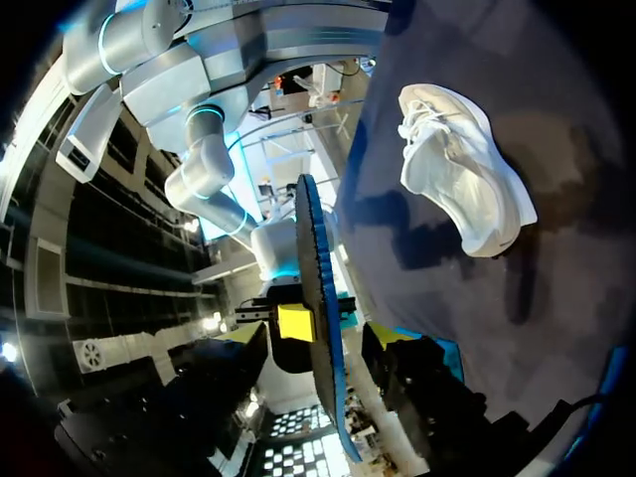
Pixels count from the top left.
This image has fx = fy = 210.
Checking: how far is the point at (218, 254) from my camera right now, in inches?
roughly 267.2 inches
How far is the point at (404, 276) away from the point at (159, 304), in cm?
roughly 625.5 centimeters
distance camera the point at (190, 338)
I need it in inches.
roughly 204.8 inches
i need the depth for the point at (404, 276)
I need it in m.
roughly 0.576 meters
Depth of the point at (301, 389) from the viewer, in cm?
roughly 676.6 centimeters
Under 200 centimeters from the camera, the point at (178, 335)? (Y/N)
N
